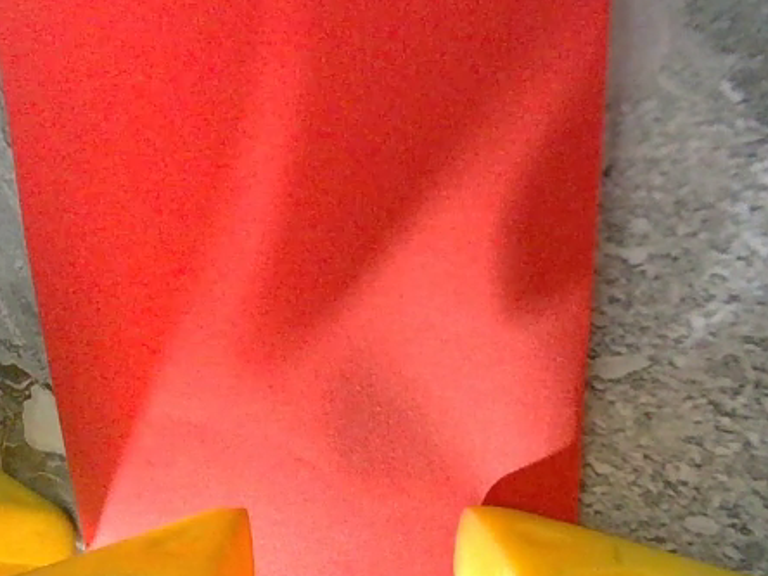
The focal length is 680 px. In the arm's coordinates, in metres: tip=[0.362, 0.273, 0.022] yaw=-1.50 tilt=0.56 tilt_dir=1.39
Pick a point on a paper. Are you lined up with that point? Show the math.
Paper: pixel (305, 125)
Going straight down, the gripper lands at: (386, 513)
Gap right in the image ≈ -0.010 m
Gap up in the image ≈ 0.056 m
Image right, in the arm's axes = (cos(yaw), sin(yaw)) = (cos(-1.50), sin(-1.50)) = (0.071, -0.997)
Image up, in the arm's axes = (-sin(yaw), cos(yaw)) = (0.997, 0.071)
Move = gap right × image right + gap up × image up = -0.010 × (0.071, -0.997) + 0.056 × (0.997, 0.071) = (0.055, 0.014) m
Goal = tip + move = (0.362, 0.273) + (0.055, 0.014) = (0.417, 0.287) m
Distance to move = √(0.055² + 0.014²) = 0.057 m
Lined up (within 0.02 m)? 0.057 ≥ 0.02, so no
